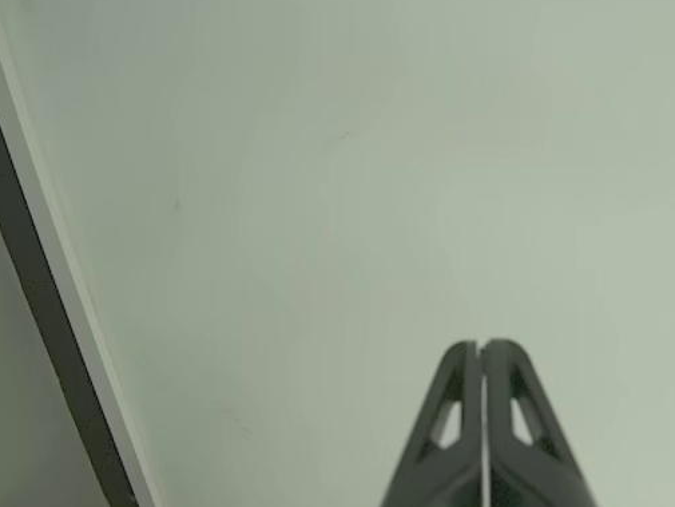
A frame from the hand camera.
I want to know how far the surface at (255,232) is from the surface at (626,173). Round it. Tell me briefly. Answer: Looks like 38 cm.
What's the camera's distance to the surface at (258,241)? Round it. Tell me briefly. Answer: Maybe 72 cm.
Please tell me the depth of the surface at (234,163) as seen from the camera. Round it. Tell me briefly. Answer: Roughly 69 cm from the viewpoint.
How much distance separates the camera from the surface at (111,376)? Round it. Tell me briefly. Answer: It's roughly 84 cm from the lens.
